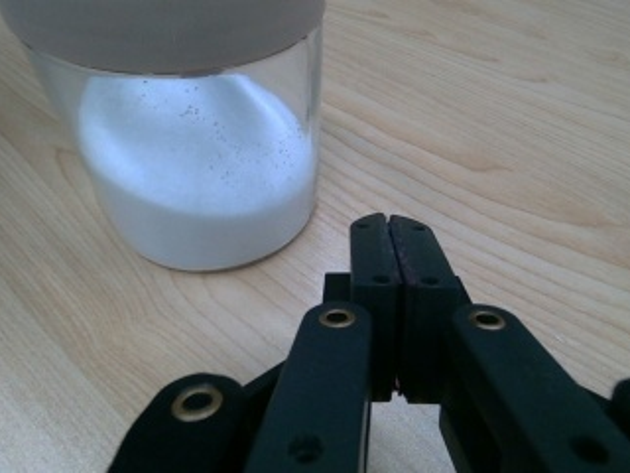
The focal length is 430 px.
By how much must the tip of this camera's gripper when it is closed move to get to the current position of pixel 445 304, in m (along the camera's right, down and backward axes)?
(0.005, 0.006, 0.035)

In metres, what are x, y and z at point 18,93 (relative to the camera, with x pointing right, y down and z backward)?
(-0.143, -0.070, -0.220)

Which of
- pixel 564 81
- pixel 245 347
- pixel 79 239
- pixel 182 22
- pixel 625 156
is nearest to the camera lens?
pixel 182 22

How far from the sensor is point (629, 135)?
21.2 cm

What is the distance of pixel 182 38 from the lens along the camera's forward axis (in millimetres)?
89

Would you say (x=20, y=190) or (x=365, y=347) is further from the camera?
(x=20, y=190)

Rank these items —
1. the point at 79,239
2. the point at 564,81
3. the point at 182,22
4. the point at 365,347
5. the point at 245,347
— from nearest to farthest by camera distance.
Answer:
1. the point at 365,347
2. the point at 182,22
3. the point at 245,347
4. the point at 79,239
5. the point at 564,81

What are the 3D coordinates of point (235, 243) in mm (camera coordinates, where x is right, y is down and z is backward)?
(-25, 2, -142)

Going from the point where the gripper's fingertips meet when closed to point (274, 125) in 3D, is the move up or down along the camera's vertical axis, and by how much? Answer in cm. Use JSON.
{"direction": "up", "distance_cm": 3.7}

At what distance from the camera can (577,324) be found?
0.139 m

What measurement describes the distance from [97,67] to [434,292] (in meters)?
0.084

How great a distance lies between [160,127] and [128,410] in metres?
0.077

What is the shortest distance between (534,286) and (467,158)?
0.236 feet

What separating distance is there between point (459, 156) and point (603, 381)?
111mm

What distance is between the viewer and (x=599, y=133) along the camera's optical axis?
21.2cm

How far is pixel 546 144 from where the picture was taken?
0.204 metres

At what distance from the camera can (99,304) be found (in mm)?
143

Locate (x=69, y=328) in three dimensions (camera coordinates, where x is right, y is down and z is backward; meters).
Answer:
(-0.075, 0.028, -0.138)

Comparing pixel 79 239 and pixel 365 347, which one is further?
pixel 79 239

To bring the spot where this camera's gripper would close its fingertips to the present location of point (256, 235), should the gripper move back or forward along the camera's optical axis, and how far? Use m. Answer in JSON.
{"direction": "forward", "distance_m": 0.033}

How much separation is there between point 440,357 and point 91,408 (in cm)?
9.8

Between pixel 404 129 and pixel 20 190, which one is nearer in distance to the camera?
pixel 20 190

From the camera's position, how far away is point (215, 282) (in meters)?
0.149

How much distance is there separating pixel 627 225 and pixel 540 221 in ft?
0.127

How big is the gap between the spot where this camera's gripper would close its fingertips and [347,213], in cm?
6.2

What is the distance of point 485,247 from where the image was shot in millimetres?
161

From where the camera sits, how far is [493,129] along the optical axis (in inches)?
8.30
